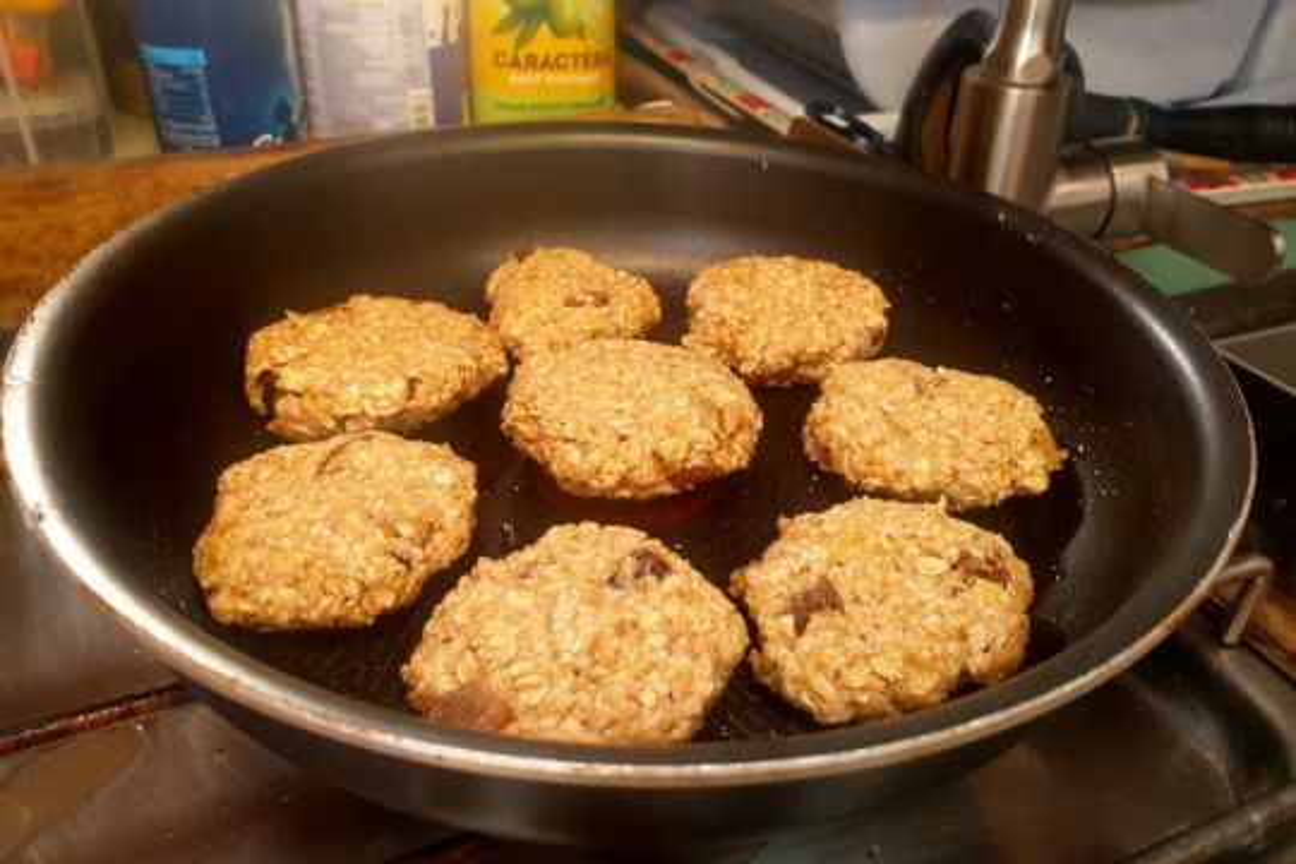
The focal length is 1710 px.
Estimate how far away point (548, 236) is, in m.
0.504
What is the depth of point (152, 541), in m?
0.402
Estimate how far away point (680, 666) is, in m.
0.364
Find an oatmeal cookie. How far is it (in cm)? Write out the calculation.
Location: (579, 642)
Opposite edges: (411, 658), (745, 630)
Size in pixels = sqrt((745 - 411)^2 + (658 - 630)^2) = 335 px
Physical size ≈ 7.2 cm
Depth = focal length * physical size / size in pixels = 1710 * 7.2 / 335 = 36.8 cm
